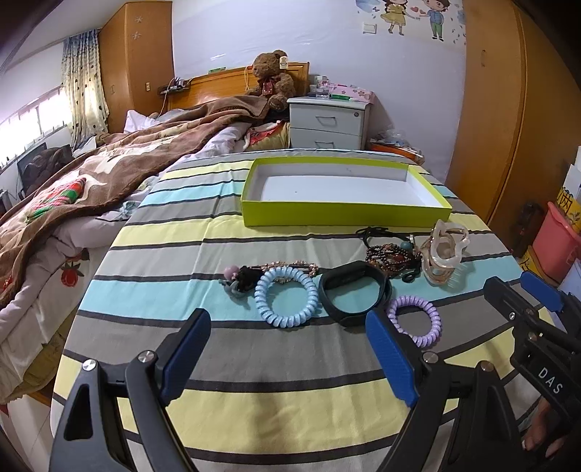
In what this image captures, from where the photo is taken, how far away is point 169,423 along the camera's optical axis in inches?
1.71

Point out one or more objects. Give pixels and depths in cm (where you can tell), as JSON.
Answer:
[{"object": "black band", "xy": [354, 292]}, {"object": "empty lime-green box", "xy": [345, 214], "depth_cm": 24.5}, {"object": "brown blanket", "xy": [109, 171], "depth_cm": 63.7}, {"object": "purple coil tie", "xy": [418, 321]}, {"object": "white nightstand", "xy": [329, 123], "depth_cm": 97.4}, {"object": "blue coil tie", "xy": [287, 296]}]

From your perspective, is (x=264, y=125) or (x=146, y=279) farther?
(x=264, y=125)

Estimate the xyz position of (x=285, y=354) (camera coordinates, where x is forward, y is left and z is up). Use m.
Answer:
(0.146, 0.001, -0.074)

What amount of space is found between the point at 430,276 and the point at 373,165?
0.239 meters

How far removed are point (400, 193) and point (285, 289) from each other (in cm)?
25.9

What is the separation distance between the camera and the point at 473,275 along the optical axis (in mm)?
192

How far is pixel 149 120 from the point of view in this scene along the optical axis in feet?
4.381

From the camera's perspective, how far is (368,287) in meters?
0.189

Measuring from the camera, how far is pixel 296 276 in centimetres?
18.9

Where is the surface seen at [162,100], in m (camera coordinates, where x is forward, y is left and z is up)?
(1.568, 1.223, 1.468)

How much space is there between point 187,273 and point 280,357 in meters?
0.122

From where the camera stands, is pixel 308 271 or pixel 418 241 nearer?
pixel 308 271

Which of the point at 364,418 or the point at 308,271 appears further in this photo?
the point at 308,271

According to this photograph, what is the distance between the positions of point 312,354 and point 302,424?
5.2 centimetres

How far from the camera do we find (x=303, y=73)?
3.700 feet

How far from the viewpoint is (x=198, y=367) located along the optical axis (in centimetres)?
13.5

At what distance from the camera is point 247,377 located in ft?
0.433
